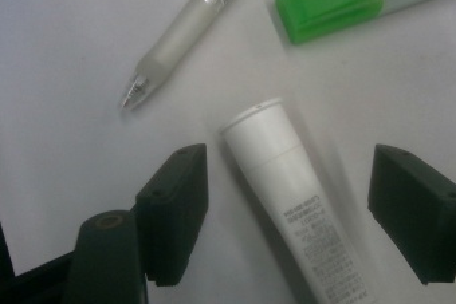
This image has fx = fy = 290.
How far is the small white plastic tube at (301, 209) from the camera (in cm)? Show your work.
Real span ≈ 1.9 cm
Opposite edges: (275, 223), (327, 197)
Span in pixels = √((327 - 275)² + (223 - 197)²) = 58 px
Distance from the camera = focal length · real span / span in pixels = 290 · 1.9 / 58 = 9.5 cm
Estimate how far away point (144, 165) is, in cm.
11.6
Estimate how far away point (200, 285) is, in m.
0.111
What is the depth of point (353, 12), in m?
0.118
